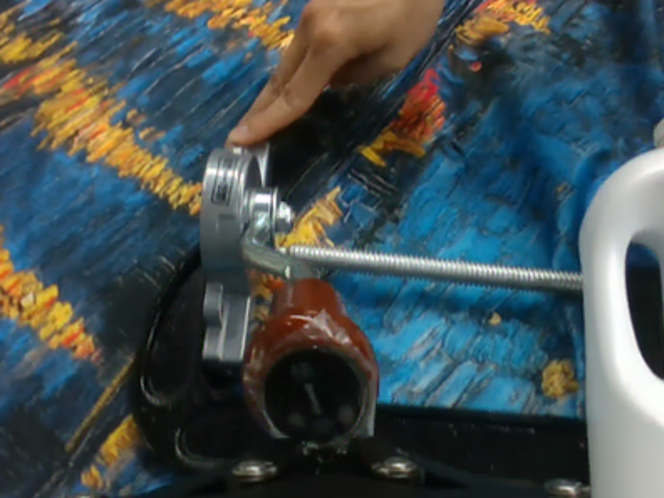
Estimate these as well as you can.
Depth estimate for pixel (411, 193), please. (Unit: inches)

approximately 19.2 in

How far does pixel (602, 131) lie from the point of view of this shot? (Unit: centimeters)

approximately 50.3 cm

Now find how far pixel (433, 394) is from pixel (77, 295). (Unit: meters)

approximately 0.217 m

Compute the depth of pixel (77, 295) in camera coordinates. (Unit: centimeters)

approximately 45.4 cm

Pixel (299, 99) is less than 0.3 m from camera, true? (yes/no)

no

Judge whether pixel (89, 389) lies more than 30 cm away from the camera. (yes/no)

yes

